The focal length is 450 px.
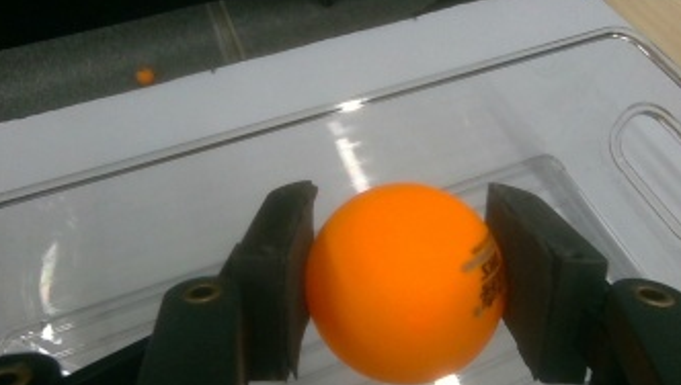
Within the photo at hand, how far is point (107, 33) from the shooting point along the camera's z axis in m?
1.164

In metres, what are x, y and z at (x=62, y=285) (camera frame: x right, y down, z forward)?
(-0.111, 0.037, 0.182)

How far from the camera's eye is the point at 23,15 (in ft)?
3.149

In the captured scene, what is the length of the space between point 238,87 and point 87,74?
1.040 m

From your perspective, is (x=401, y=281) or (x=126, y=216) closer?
(x=401, y=281)

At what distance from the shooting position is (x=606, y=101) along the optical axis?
0.587ft

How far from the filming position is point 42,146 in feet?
0.735

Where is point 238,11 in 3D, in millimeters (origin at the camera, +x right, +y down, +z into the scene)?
(-275, -495, 1215)

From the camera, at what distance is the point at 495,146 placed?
0.219 m

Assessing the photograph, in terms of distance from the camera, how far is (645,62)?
157 mm

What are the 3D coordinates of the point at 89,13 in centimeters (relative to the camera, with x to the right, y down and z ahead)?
(-56.3, -40.4, 101.1)

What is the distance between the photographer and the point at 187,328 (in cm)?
5.9

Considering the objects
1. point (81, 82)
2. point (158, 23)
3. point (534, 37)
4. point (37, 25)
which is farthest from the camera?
point (158, 23)

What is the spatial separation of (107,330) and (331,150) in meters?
0.120

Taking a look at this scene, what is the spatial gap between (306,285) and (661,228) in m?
0.184

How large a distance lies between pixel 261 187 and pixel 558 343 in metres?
0.155

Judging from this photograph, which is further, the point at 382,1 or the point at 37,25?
the point at 382,1

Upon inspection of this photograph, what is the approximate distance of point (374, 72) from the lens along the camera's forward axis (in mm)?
252

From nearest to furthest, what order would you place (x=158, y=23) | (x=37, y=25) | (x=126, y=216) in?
(x=126, y=216)
(x=37, y=25)
(x=158, y=23)

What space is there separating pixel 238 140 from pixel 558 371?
0.106m

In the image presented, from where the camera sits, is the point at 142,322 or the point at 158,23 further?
the point at 158,23

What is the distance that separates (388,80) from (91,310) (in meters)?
0.180

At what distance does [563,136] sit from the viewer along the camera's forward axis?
20.8 cm
